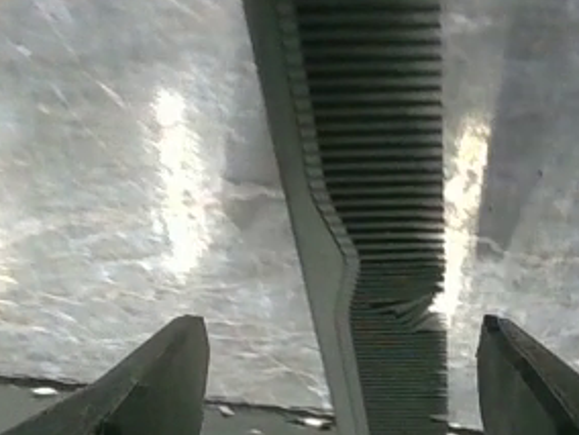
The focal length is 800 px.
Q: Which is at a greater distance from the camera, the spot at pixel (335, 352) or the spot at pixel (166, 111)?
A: the spot at pixel (335, 352)
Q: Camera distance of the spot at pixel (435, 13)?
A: 11.5 cm
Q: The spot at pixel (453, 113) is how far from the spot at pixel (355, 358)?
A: 7.1 cm
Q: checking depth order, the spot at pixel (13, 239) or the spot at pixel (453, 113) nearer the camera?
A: the spot at pixel (453, 113)
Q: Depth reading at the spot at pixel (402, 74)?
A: 12.3 cm
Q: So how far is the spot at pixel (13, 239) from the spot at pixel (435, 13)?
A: 9.9 cm
